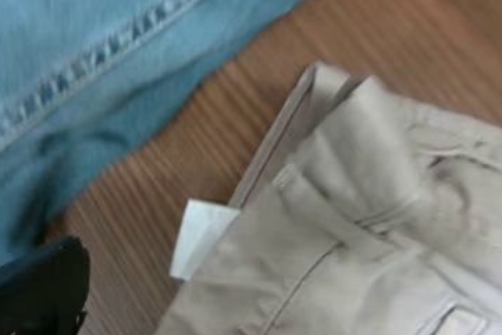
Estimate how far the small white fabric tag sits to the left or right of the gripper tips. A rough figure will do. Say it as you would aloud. forty-seven millimetres left
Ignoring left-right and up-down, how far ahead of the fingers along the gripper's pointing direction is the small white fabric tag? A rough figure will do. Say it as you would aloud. ninety-nine millimetres
